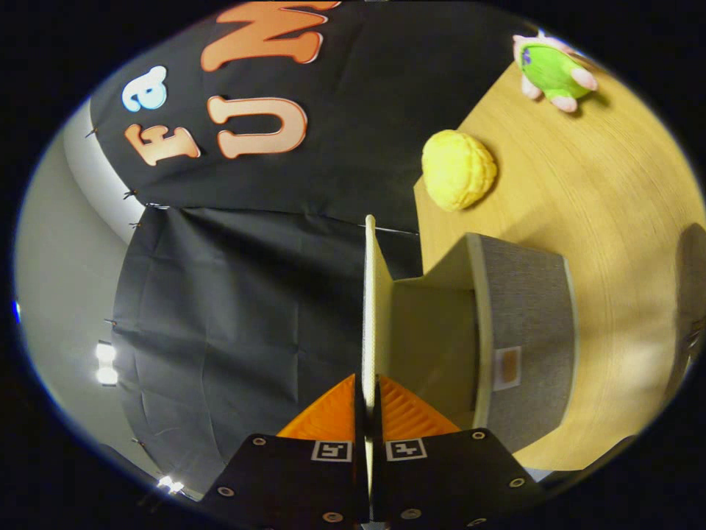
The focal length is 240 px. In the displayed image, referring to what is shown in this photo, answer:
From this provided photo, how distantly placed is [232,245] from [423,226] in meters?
0.762

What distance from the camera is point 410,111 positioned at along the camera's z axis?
0.485 m

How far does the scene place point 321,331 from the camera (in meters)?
0.817

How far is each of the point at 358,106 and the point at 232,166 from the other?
1.727ft

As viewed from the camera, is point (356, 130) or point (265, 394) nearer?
point (356, 130)

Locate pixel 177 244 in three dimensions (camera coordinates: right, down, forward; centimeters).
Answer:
(-85.0, -12.2, 94.3)

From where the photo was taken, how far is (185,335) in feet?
2.547

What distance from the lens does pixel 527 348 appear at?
148mm

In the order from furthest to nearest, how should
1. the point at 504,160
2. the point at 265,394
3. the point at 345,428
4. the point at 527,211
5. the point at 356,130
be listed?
the point at 265,394
the point at 356,130
the point at 504,160
the point at 527,211
the point at 345,428

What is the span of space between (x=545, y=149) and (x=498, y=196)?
0.459ft

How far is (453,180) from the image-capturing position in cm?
34.1

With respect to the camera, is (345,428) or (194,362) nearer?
(345,428)

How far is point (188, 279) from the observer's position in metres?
0.878

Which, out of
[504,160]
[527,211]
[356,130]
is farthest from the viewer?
[356,130]

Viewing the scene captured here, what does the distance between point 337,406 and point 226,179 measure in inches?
39.52

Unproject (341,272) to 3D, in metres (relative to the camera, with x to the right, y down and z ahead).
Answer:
(-0.044, 0.034, 0.926)

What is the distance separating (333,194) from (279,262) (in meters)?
0.368

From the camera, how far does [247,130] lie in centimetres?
58.1

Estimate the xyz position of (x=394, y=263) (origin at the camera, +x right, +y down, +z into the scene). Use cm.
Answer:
(16.5, -0.6, 95.0)

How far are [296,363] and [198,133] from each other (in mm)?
967

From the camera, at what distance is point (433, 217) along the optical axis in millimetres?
583

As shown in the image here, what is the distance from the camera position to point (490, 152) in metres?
0.360
